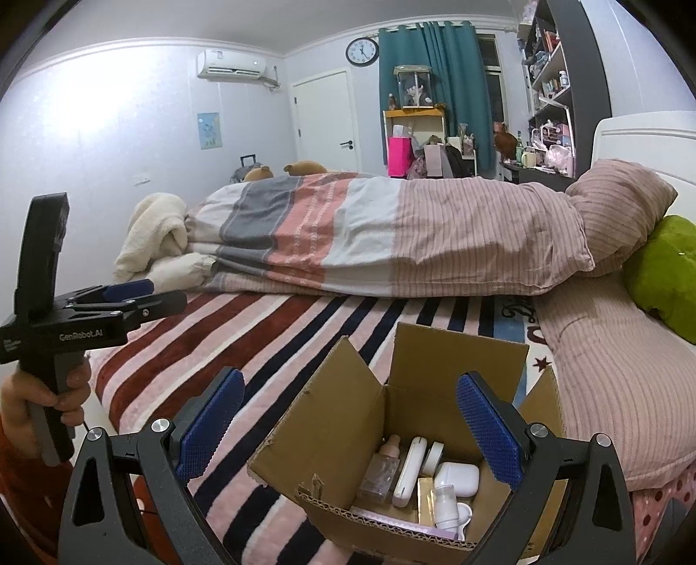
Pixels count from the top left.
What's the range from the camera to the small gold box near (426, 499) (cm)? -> 21.0 cm
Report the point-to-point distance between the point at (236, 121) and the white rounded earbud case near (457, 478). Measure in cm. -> 322.5 cm
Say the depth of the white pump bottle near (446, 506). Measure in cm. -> 18.6 cm
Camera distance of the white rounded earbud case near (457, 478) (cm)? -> 21.4 cm
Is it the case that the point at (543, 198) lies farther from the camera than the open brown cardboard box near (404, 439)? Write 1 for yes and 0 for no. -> 1
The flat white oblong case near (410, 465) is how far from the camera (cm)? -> 24.1 cm
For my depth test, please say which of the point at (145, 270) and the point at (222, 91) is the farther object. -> The point at (222, 91)
